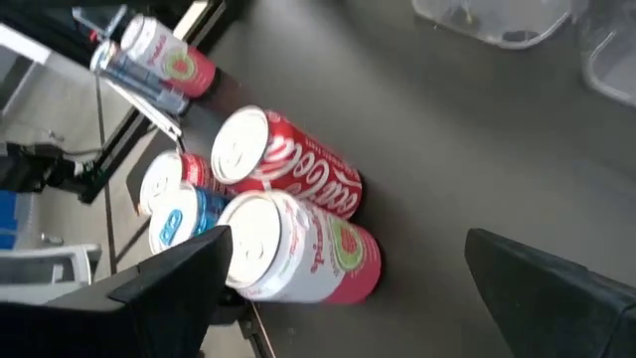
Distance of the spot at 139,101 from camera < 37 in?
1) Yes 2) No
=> 1) Yes
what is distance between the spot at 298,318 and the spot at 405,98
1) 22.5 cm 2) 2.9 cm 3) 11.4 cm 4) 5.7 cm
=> 1) 22.5 cm
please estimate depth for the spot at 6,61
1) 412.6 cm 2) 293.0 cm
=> 1) 412.6 cm
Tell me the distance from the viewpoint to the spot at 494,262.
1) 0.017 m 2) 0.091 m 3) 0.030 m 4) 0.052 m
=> 2) 0.091 m
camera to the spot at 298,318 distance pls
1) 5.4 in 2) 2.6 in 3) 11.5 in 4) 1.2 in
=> 3) 11.5 in
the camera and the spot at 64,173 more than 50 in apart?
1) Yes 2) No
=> 2) No
